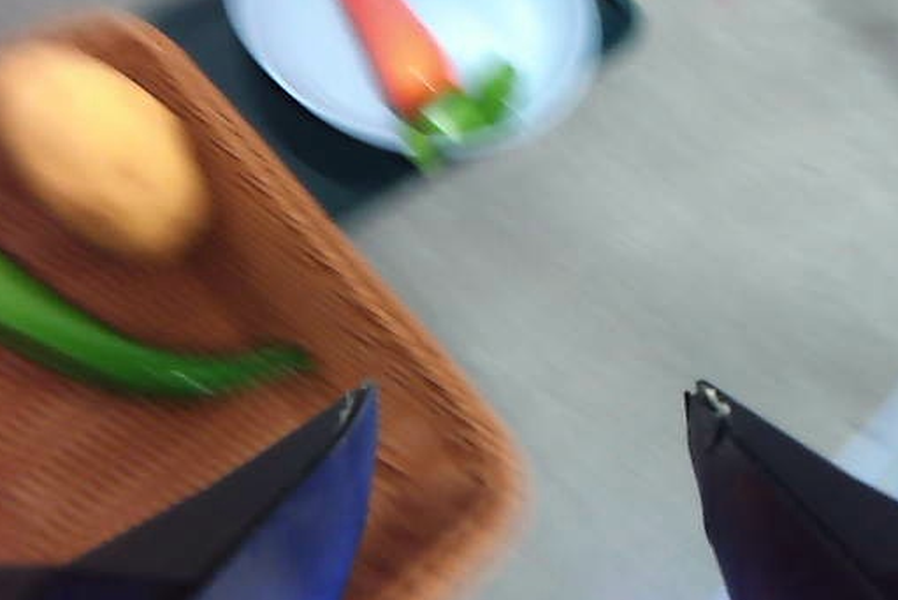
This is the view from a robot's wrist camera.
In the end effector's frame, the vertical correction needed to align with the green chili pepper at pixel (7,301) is 2.6 inches down.
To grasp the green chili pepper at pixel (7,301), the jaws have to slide left.
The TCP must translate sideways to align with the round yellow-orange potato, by 7.3 inches left.
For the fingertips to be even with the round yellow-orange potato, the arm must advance 8.8 inches.
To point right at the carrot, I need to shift 2.7 inches left and 0.3 inches up.
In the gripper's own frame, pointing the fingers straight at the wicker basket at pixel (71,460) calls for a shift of 7.7 inches left and 5.1 inches down.
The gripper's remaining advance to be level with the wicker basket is 7.1 inches.
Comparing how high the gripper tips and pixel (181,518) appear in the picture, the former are higher.
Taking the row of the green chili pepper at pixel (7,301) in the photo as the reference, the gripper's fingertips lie below it.
